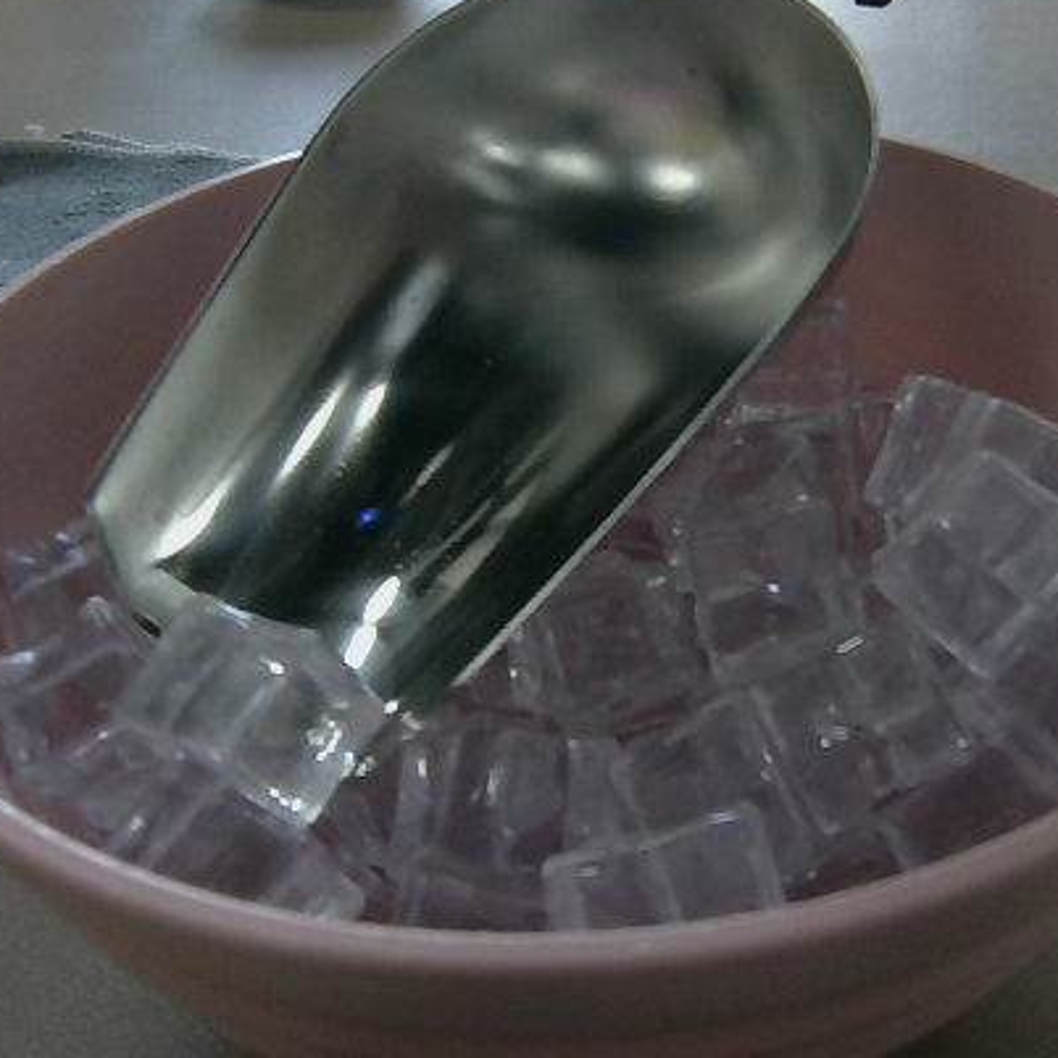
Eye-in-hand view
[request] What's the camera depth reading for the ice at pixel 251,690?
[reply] 0.166 m.
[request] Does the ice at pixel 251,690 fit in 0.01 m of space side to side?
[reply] No.
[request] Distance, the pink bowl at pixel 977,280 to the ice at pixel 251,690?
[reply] 0.156 m.
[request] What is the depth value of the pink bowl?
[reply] 0.244 m.
